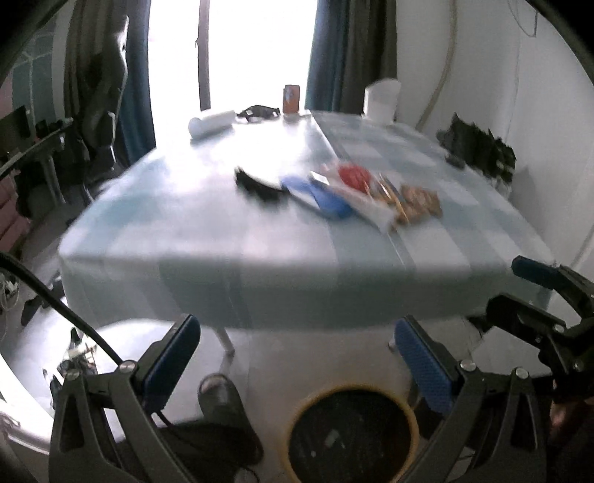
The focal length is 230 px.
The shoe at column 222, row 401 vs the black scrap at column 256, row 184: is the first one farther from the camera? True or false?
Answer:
true
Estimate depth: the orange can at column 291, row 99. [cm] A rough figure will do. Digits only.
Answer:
61
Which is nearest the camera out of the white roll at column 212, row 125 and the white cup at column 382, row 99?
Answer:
white roll
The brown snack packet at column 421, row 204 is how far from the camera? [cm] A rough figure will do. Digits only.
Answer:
23
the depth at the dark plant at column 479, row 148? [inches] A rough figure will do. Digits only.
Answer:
24
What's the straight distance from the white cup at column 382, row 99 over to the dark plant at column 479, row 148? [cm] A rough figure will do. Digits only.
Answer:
47
